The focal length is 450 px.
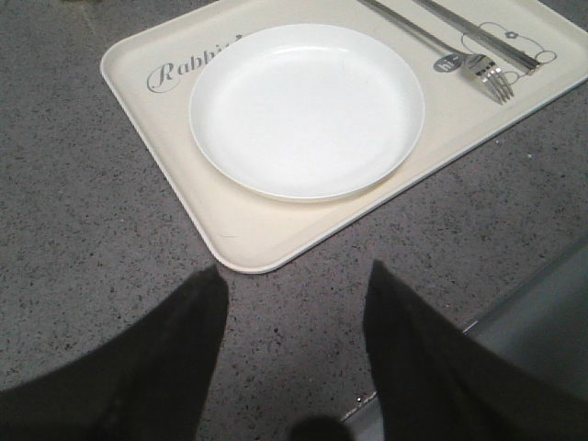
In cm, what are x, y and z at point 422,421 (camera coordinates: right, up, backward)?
(2.3, -4.1, -8.3)

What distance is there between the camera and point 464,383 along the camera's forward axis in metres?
0.072

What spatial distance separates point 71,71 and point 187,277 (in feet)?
0.788

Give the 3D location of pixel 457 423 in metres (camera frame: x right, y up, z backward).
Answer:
(0.026, -0.035, -0.071)

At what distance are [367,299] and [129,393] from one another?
0.070m

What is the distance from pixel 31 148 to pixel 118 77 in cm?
9.2

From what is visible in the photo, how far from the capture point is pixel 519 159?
1.104 feet

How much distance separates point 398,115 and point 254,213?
14.3 centimetres

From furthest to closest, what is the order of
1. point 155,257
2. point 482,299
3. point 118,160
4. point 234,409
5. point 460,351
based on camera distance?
point 118,160 > point 155,257 > point 482,299 > point 234,409 > point 460,351

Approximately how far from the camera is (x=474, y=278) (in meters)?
0.289

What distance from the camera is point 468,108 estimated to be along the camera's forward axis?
0.364 m

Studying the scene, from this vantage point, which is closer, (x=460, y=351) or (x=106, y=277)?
(x=460, y=351)

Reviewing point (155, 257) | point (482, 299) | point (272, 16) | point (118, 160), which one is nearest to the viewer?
point (482, 299)

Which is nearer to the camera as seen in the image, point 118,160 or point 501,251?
point 501,251

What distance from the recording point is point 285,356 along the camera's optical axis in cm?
26.8

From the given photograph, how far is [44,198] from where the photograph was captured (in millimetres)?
336

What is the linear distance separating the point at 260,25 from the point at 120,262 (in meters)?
0.257

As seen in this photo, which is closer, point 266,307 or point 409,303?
point 409,303

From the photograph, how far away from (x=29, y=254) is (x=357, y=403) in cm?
23.7

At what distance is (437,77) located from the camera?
1.261ft

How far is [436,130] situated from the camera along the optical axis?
1.162 feet

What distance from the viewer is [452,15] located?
425mm

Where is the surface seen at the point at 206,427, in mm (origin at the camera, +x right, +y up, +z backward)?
(-49, -125, -250)
